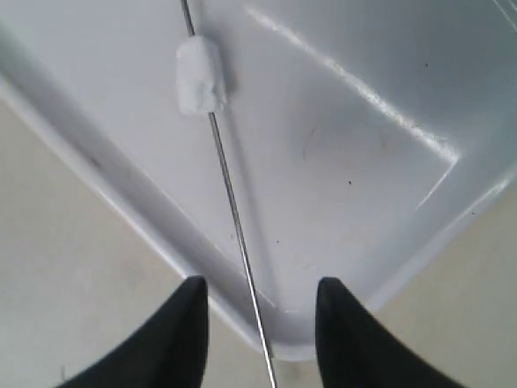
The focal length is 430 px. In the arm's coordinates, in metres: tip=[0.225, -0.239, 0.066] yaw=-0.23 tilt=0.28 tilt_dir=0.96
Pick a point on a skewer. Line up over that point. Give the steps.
Skewer: pixel (235, 212)
Spot straight below the gripper: (246, 249)
Offset right in the image ≈ -0.005 m
Offset up in the image ≈ 0.015 m
Image right, in the arm's axes = (cos(yaw), sin(yaw)) = (cos(-0.23), sin(-0.23)) = (0.974, -0.228)
Image up, in the arm's axes = (-sin(yaw), cos(yaw)) = (0.228, 0.974)
Move = offset right · image right + offset up · image up = -0.005 · (0.974, -0.228) + 0.015 · (0.228, 0.974) = (-0.001, 0.016) m
New position = tip + move = (0.225, -0.239) + (-0.001, 0.016) = (0.224, -0.223) m
Length of the move = √((-0.001)² + 0.016²) = 0.016 m
Lined up already (within 0.02 m)? 0.016 < 0.02, so yes
